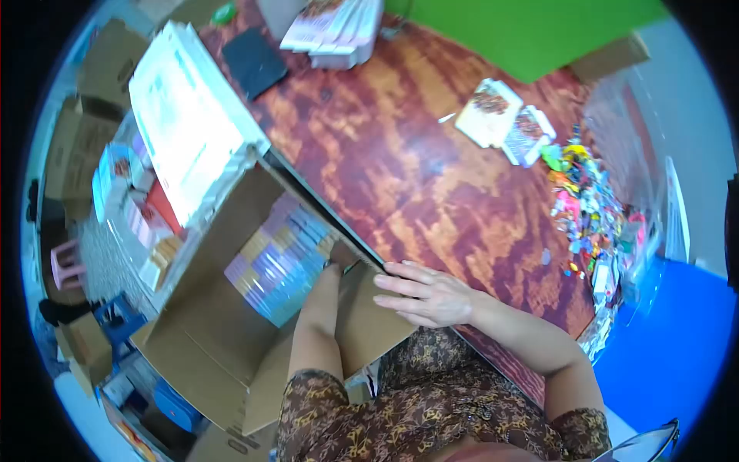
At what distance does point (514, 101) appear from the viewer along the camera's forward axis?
338mm

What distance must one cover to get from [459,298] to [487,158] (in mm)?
224

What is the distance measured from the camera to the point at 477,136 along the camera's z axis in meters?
0.335

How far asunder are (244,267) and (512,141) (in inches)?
36.98

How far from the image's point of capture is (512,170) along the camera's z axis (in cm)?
35.8

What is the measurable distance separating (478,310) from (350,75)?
0.402 m

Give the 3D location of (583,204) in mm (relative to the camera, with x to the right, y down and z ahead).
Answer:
(426, -62, 372)

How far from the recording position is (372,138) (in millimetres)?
321

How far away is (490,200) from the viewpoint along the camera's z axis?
355mm

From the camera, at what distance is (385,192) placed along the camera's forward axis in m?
0.335

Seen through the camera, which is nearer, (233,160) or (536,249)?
(233,160)

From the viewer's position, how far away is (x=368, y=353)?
0.373 m

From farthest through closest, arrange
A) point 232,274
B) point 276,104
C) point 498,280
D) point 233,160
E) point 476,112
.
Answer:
1. point 232,274
2. point 498,280
3. point 476,112
4. point 276,104
5. point 233,160

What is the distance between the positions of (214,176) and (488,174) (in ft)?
1.358

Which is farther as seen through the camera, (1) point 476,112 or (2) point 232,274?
(2) point 232,274

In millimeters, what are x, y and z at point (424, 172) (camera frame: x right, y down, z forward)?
(59, -90, 337)

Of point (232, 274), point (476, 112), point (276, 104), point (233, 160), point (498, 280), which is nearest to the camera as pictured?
point (233, 160)

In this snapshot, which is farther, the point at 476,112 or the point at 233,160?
the point at 476,112

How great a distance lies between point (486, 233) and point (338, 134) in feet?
0.900

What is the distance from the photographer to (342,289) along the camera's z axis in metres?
0.611

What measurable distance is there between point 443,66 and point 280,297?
34.78 inches

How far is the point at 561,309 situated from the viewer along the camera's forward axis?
0.418 metres

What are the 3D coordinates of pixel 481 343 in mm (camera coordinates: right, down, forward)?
(186, 210, 392)
